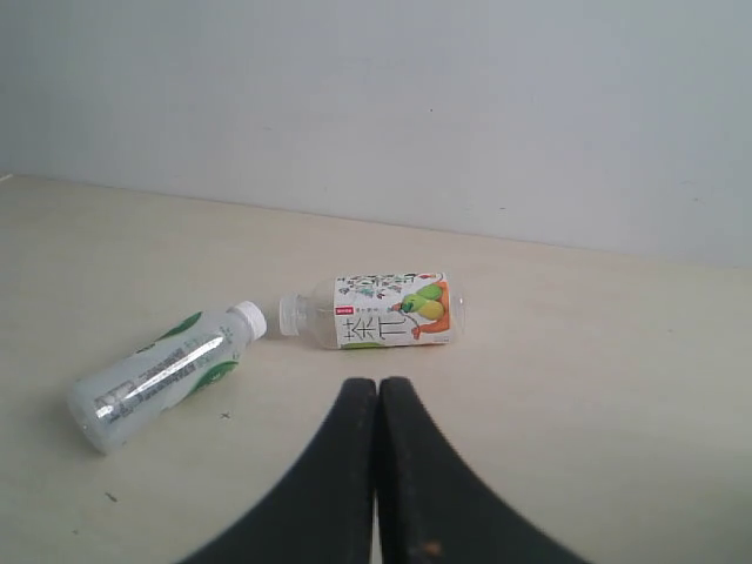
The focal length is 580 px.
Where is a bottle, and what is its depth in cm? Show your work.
Position in the image: (113, 402)
Endpoints: (78, 425), (262, 315)
Span in pixels = sqrt((262 - 78)^2 + (425 - 315)^2) = 214 px
Real span: about 18.1 cm
Distance from the camera = focal length * real span / span in pixels = 580 * 18.1 / 214 = 49.1 cm
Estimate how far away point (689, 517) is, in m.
0.417
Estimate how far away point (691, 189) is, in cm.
65.8
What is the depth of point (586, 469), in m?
0.455
